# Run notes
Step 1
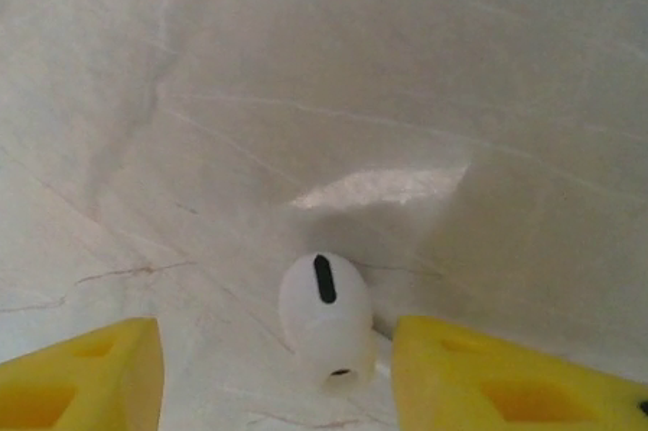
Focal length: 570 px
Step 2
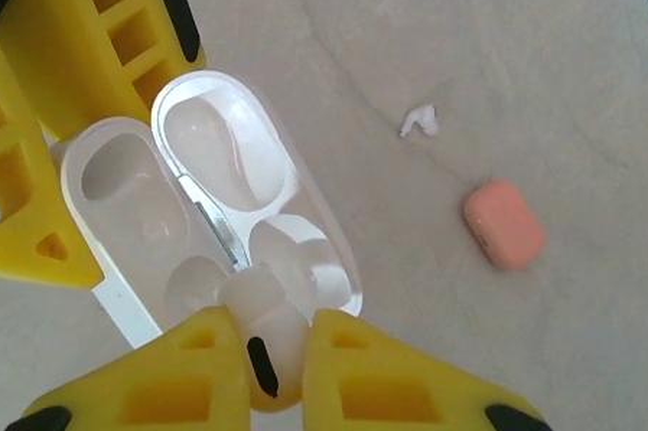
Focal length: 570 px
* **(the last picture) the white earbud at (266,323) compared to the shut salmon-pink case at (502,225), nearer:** white earbud
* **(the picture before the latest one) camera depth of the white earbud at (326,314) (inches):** 3.6
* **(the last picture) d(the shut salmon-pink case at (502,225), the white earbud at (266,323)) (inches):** 13.7
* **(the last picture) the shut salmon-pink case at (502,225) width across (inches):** 1.7
